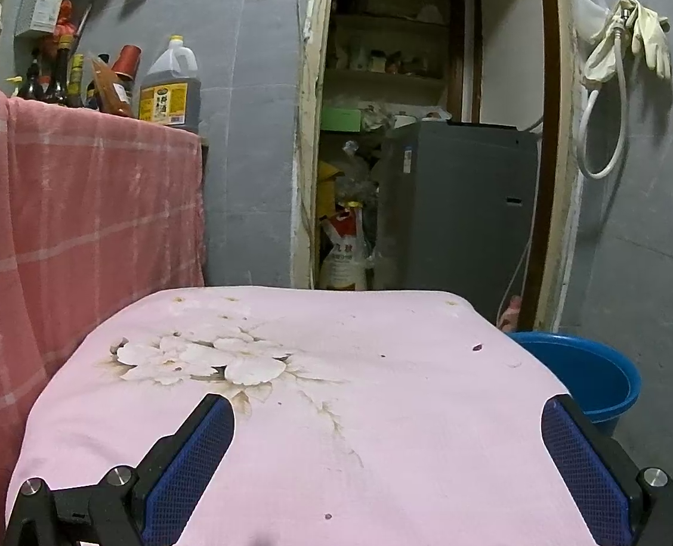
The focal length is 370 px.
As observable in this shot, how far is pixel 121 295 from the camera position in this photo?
44.1 centimetres

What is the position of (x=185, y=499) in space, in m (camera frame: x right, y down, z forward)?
(-0.040, 0.056, 0.074)

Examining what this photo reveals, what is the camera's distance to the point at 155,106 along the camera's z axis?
66.7 cm

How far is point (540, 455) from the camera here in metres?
0.186

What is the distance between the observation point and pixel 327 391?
0.815 ft

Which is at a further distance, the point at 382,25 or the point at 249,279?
the point at 382,25

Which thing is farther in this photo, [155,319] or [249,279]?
[249,279]

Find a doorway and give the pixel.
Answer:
(430, 70)

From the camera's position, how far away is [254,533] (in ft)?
0.459

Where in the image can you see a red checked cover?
[24,219]

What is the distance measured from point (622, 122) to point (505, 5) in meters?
1.184

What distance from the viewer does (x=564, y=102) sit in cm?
80.8

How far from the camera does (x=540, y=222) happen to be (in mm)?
974

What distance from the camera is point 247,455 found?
0.624 ft

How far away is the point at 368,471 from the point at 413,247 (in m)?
1.114

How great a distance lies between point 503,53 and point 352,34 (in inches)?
35.44

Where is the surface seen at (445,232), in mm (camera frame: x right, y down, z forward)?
(379, -146, 1239)

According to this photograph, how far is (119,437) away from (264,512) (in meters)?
0.116

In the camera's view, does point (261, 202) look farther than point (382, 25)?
No
